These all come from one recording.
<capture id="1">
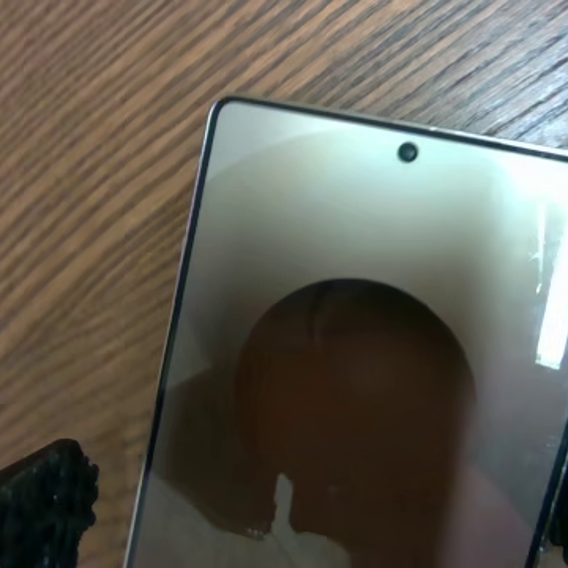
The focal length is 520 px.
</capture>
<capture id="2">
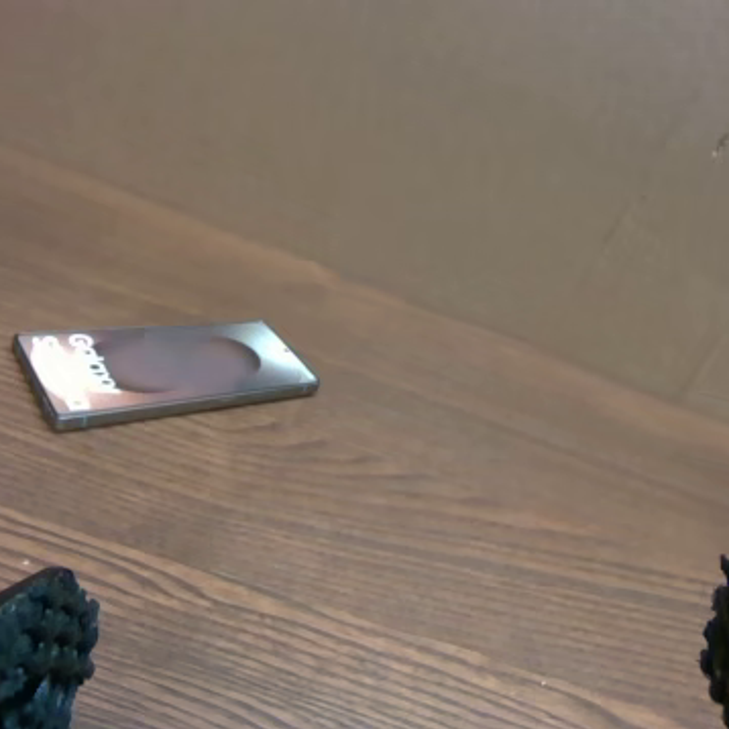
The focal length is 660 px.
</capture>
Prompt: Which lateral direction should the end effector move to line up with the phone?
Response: left

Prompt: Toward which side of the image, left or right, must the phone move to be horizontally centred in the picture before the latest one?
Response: left

